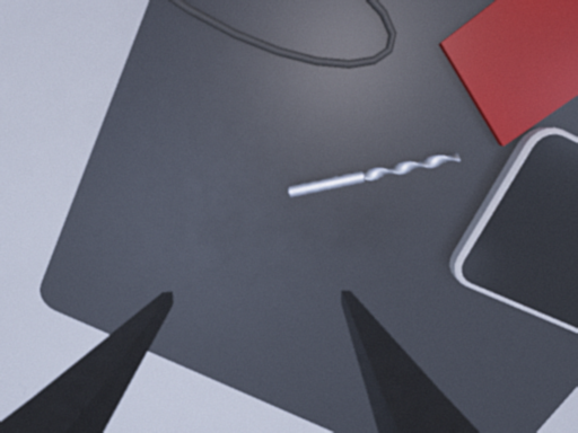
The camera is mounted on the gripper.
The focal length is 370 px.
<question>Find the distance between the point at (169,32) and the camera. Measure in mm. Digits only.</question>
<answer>140</answer>
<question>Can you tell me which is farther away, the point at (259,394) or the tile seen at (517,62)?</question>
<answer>point at (259,394)</answer>
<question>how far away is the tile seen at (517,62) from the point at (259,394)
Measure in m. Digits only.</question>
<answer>0.186</answer>
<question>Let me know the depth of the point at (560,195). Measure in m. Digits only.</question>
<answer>0.148</answer>
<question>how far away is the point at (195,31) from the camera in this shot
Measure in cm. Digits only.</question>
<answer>14.0</answer>
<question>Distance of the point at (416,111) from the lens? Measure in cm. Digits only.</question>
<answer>14.7</answer>
